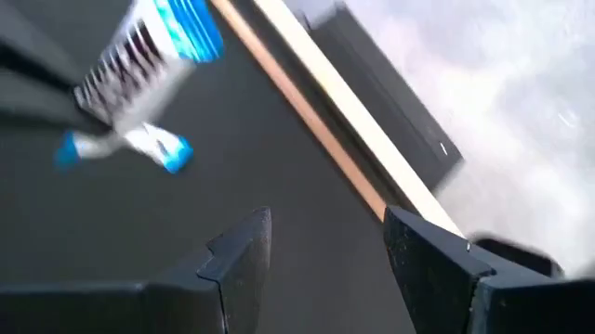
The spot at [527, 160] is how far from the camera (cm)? 116.2 cm
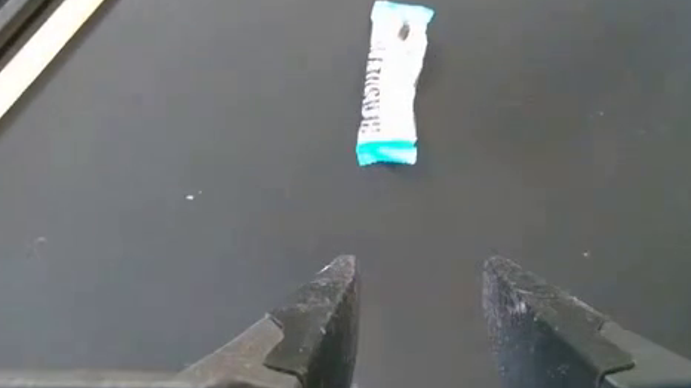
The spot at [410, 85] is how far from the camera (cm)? 26.4 cm
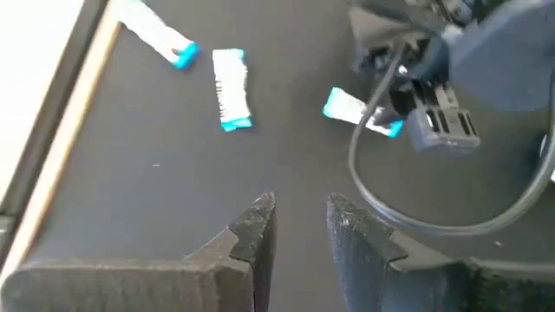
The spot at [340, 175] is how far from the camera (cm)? 34.6 cm
